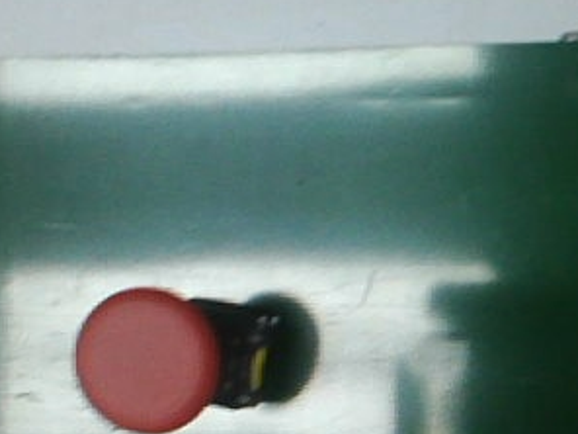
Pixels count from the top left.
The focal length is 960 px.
pixel [514, 225] camera distance (inches) = 11.6
sensor-to-pixel [403, 407] distance (inches) = 11.7
pixel [200, 321] depth (inches) = 8.1
est. distance pixel [200, 321] to pixel [514, 225] (inches) = 5.1
